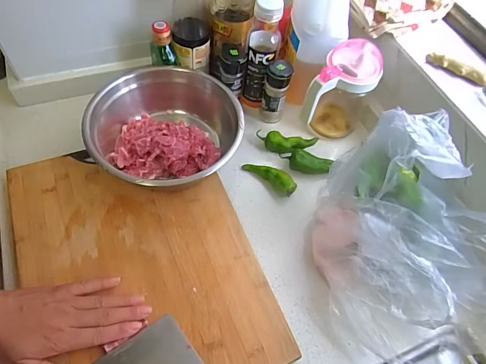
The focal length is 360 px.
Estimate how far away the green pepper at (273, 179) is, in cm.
55.8
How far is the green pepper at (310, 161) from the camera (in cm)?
57.3
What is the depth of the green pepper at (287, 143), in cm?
58.9
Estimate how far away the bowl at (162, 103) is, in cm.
53.3
